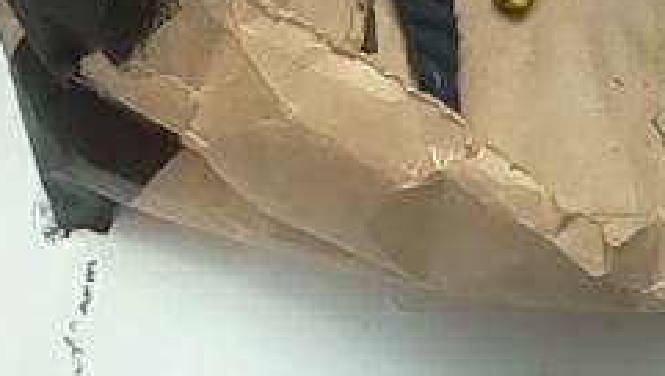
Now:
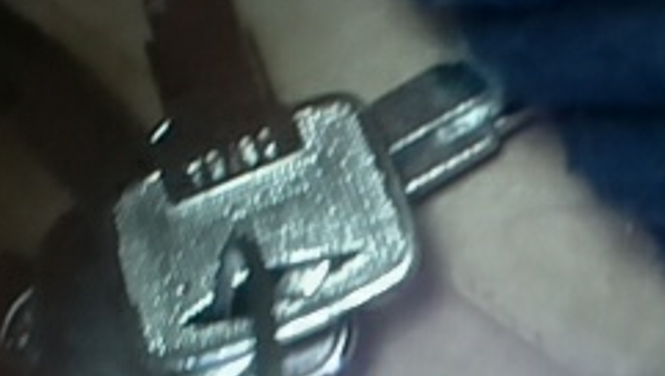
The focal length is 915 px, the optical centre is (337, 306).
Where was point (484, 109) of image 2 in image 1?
out of view
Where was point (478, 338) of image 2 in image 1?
out of view
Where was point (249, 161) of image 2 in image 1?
out of view
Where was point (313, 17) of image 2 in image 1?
out of view
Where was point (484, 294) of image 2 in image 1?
out of view
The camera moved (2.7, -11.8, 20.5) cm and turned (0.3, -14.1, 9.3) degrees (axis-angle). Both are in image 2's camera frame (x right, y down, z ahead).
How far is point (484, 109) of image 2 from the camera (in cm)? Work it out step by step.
In image 1: out of view, so can't triangulate
Estimated depth ≈ 7.7 cm
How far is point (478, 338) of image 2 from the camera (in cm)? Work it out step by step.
In image 1: out of view, so can't triangulate
Estimated depth ≈ 7.8 cm
